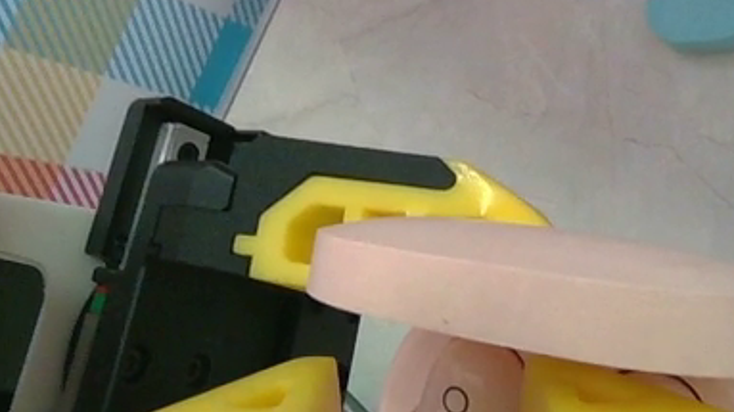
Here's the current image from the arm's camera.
Is the strip of image to the left of the lid narrower than the strip to its right? Format: JSON
Answer:
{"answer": "no"}
To slide the lid to the nearest side edge of the photo, which way should it move, left or right? Format: JSON
Answer:
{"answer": "right"}
Suppose another picture is butted against this photo's left edge. Is the light blue oval case located at x=708, y=12 nearer that shared border than the opposite edge? Format: JSON
Answer:
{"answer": "no"}
Pushed sideways the long way to the frame's border, which border does the light blue oval case located at x=708, y=12 hit, left or right? Format: JSON
Answer:
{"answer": "left"}
